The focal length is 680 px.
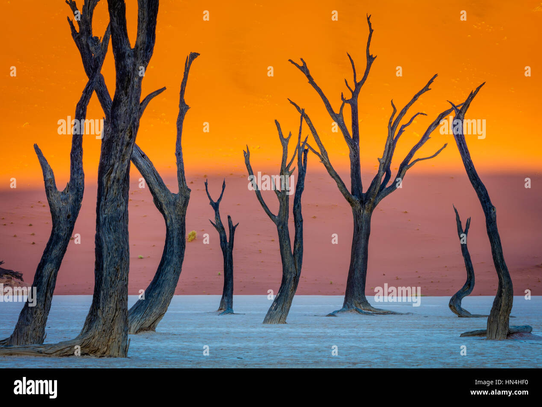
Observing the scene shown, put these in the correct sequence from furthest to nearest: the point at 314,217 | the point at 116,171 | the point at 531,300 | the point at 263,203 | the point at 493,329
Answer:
the point at 314,217
the point at 531,300
the point at 263,203
the point at 493,329
the point at 116,171

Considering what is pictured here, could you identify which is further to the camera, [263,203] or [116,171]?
[263,203]

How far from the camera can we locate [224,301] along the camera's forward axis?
21.3m

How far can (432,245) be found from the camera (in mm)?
56031

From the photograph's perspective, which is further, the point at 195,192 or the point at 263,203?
the point at 195,192

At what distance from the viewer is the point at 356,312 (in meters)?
20.5

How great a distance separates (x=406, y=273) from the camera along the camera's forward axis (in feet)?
167

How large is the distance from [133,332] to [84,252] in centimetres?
4357

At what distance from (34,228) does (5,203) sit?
253 inches

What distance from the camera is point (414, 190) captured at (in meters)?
64.3

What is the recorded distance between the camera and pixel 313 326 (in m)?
15.6

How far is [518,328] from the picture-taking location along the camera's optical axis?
40.7 ft

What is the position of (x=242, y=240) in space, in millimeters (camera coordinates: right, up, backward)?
(-2342, -3094, -56750)

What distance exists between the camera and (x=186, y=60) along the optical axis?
14.9m

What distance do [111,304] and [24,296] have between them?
25.4m

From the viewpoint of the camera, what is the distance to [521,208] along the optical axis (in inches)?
2434

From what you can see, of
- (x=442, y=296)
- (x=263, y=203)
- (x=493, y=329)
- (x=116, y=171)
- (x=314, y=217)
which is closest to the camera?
(x=116, y=171)

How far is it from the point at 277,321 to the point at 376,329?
270 centimetres

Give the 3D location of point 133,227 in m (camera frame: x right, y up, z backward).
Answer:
(-11.75, -2.08, -58.38)

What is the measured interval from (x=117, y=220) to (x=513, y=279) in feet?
149

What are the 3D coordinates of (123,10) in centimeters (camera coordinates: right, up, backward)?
(-203, 265, -937)

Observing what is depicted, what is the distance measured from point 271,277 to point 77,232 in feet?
64.1

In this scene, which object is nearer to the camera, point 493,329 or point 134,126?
point 134,126
